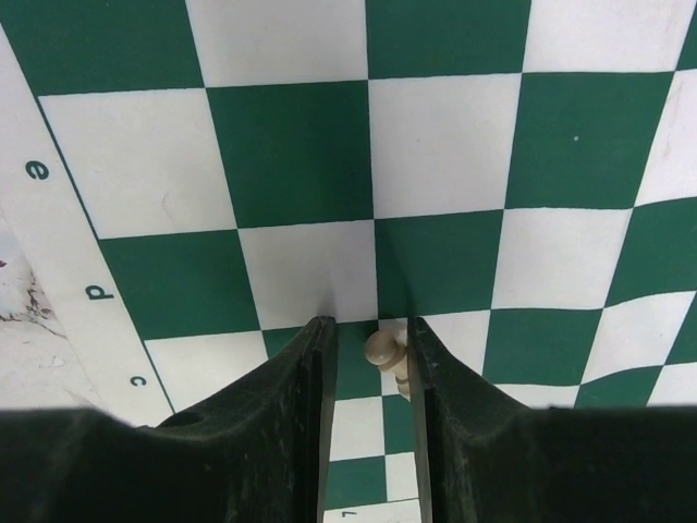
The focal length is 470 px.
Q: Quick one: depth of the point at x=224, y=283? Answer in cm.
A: 14.1 centimetres
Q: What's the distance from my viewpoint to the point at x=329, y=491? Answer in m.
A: 0.207 metres
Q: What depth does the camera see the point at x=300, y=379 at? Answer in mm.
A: 96 millimetres
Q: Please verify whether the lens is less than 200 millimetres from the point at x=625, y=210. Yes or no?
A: yes
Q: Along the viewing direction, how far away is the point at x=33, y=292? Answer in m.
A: 0.141 metres
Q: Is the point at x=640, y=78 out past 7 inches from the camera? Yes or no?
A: no
